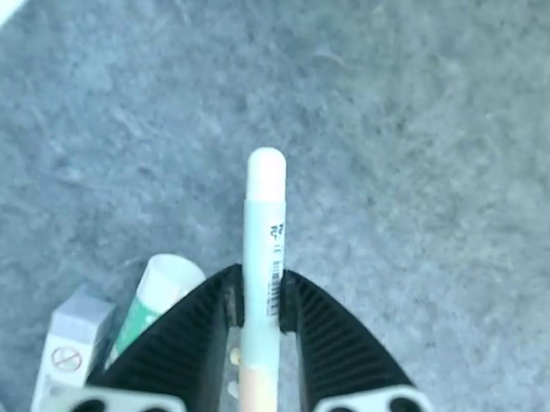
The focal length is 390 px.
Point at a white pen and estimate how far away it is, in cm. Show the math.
Position in the image: (265, 196)
Edges: (243, 278), (280, 280)
Apparent size = sqrt((280 - 243)**2 + (280 - 278)**2) = 37 px
Actual size ~ 1.2 cm
Depth = focal length * actual size / apparent size = 390 * 1.2 / 37 = 12.6 cm
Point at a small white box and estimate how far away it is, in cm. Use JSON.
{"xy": [67, 357], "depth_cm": 13.2}
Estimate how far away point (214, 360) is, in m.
0.093
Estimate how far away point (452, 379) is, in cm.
16.1
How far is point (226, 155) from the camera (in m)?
0.131
